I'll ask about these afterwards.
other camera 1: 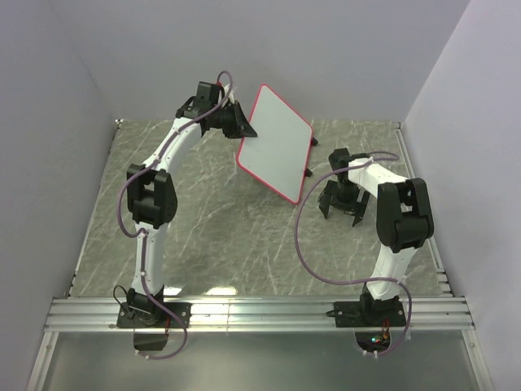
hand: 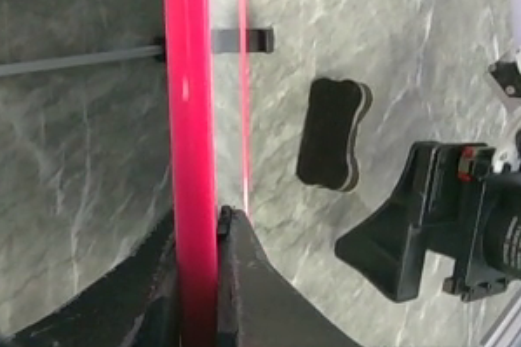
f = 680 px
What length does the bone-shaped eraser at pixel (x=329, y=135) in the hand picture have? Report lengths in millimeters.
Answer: The actual length of the bone-shaped eraser at pixel (x=329, y=135) in the hand picture is close to 71 millimetres.
